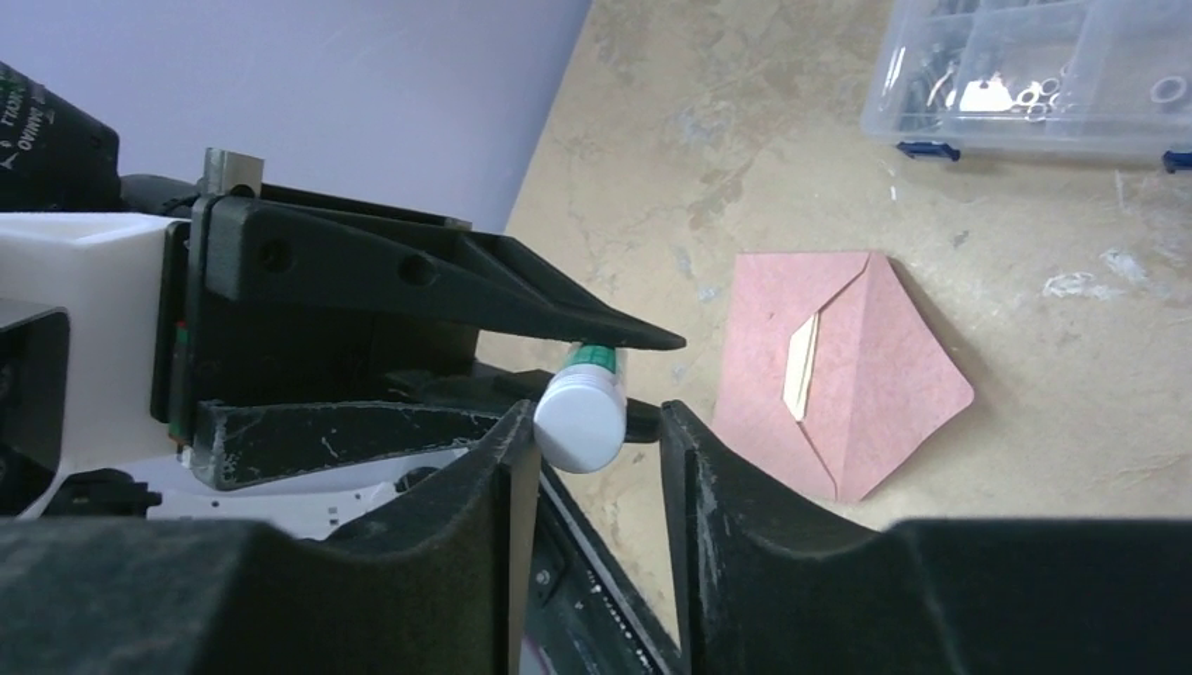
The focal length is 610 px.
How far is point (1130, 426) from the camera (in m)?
0.291
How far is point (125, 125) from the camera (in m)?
0.541
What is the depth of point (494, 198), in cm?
77.0
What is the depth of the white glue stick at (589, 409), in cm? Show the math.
True size ≈ 1.9 cm
Edge pixels: (537, 409), (624, 409)
Apparent size = 624 - 537 = 87 px
Distance = focal length · true size / apparent size = 610 · 1.9 / 87 = 13.3 cm
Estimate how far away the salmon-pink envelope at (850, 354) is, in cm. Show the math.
True size ≈ 16.3 cm
Edge pixels: (830, 498), (865, 252)
Apparent size = √((865 - 830)² + (498 - 252)²) = 248 px
Distance = focal length · true size / apparent size = 610 · 16.3 / 248 = 40.1 cm
